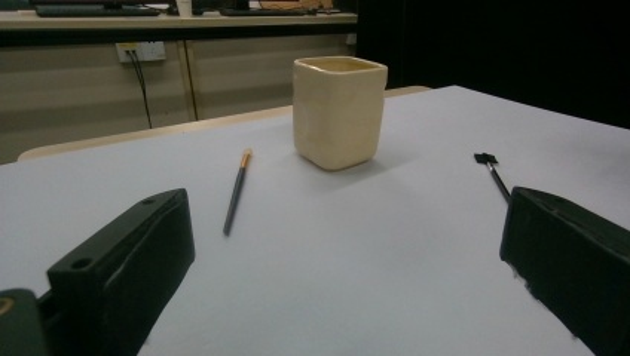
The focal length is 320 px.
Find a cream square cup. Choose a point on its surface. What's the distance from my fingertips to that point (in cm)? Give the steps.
Where the fingertips would meet: at (343, 199), depth ≈ 11.4 cm
Cream square cup: at (339, 83), depth ≈ 30.8 cm
Ahead = object depth - fingertip depth = 30.8 - 11.4 = 19.4 cm
Right of the fingertips ≈ 1.3 cm
Down from the fingertips ≈ -9.8 cm
Straight-line distance = sqrt(ahead^2 + right^2 + down^2) = sqrt(19.4^2 + 1.3^2 + (-9.8)^2) = 21.8 cm
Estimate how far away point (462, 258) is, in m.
0.249
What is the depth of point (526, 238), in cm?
8.0
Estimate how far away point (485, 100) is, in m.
0.638
